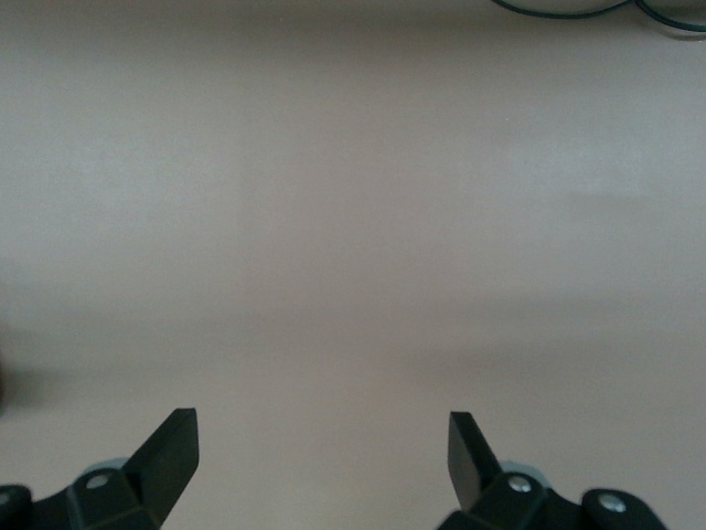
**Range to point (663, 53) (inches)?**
22.4 inches

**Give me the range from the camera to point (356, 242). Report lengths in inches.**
22.6 inches

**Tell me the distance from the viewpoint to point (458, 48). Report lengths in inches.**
21.8 inches

